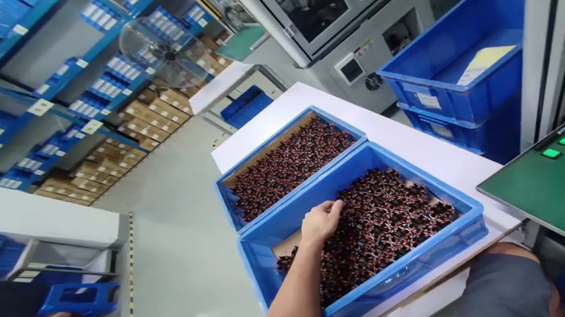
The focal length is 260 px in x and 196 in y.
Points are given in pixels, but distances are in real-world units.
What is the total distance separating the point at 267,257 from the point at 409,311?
725mm

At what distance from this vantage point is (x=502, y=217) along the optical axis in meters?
0.415

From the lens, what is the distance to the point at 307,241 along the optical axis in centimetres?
47.6

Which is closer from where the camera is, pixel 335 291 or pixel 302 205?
pixel 335 291

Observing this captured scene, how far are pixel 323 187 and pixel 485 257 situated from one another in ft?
1.372

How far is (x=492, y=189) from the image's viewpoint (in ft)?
1.269

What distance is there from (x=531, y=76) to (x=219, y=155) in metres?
1.371

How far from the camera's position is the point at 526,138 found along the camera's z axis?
0.506 metres

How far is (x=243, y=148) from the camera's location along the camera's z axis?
150.2cm

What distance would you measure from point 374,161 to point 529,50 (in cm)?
36.9

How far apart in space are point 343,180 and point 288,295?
0.372 meters

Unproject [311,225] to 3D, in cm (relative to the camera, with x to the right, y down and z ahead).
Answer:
(5.5, 18.1, 51.3)

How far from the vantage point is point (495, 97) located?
1.982 ft

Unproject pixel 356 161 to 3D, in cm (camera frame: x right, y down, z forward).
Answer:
(17.7, 0.5, 62.1)

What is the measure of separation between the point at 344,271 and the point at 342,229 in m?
0.130

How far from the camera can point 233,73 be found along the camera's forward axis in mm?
2220

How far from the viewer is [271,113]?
154.3cm

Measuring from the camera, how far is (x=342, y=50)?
146.7 centimetres

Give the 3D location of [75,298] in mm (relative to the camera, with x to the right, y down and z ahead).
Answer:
(-2206, 2036, 3081)
